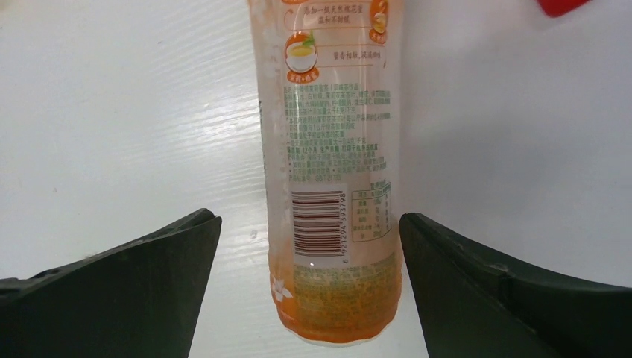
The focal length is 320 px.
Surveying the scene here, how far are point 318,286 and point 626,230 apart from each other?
0.171m

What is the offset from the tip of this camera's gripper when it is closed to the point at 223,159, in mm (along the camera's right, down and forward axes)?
(-53, -29, 47)

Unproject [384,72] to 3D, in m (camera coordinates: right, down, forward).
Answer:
(0.027, -0.040, 0.121)

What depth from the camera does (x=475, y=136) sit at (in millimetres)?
171

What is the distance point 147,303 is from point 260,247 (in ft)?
0.398

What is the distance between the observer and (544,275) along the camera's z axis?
3.03 inches

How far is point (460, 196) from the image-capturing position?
179mm

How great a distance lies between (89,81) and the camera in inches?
7.83

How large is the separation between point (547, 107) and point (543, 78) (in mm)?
15

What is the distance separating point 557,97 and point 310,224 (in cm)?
14.2

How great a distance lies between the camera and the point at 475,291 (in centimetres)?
8.4

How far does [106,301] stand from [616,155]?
0.733 feet

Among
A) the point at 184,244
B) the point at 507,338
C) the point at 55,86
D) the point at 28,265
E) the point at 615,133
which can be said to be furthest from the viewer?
the point at 28,265

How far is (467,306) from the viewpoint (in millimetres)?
88

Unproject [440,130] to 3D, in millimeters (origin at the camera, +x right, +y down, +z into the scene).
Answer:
(69, -26, 173)

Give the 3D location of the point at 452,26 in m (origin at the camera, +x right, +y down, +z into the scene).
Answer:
(0.070, -0.076, 0.161)

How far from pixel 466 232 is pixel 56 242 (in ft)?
0.916

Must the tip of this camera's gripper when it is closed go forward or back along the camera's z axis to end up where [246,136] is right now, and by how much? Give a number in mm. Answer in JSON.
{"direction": "forward", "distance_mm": 41}

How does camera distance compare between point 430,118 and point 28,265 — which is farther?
point 28,265

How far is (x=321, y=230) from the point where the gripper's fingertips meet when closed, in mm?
26

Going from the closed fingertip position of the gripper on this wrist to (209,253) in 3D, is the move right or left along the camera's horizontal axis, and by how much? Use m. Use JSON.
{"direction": "left", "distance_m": 0.042}

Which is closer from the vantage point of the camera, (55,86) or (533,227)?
(533,227)

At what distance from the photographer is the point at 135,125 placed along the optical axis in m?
0.201

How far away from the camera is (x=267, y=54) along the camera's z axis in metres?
0.120

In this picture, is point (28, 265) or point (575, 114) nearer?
point (575, 114)

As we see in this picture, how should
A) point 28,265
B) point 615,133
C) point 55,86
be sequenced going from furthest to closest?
point 28,265
point 55,86
point 615,133

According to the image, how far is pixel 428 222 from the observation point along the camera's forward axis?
12.6cm
